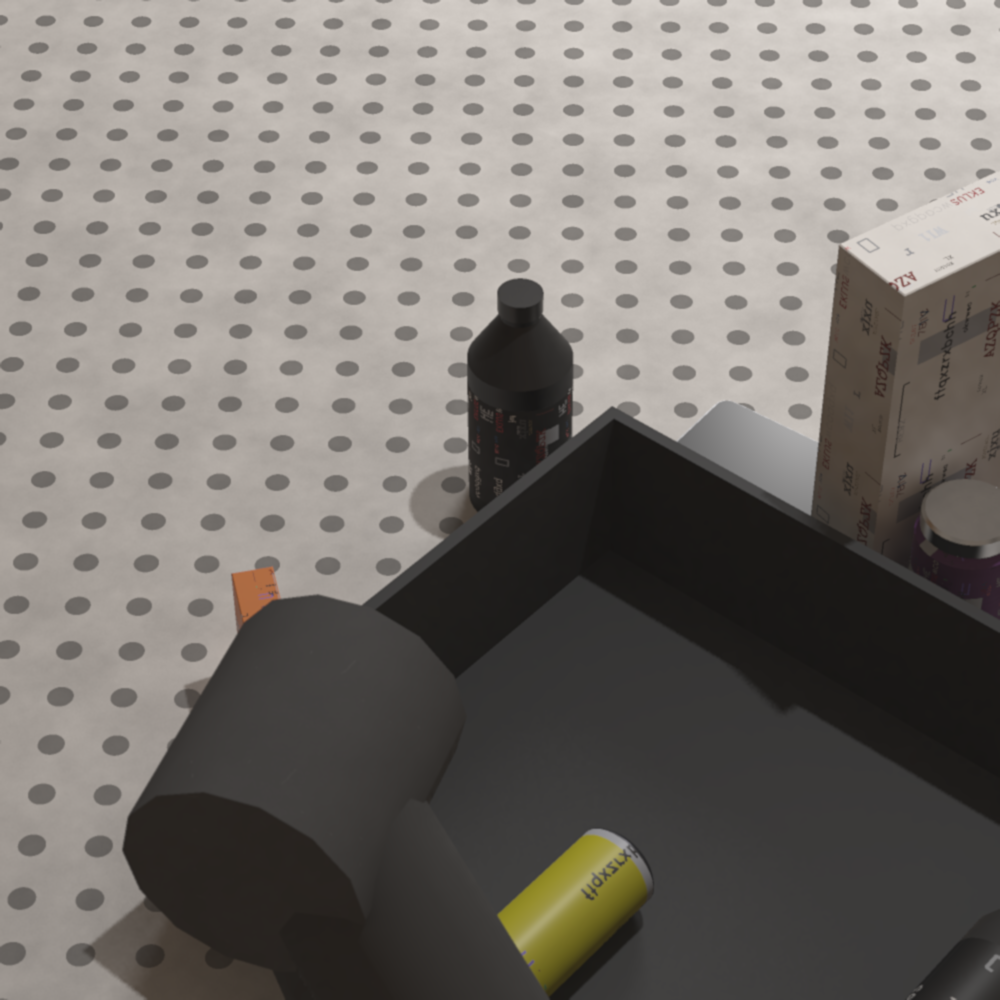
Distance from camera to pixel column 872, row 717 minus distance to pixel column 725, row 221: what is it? -0.37 m.
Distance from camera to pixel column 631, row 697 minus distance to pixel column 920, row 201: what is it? -0.38 m.
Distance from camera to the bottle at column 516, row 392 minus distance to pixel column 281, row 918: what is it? 0.75 m.
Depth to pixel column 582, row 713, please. 1.70 m.
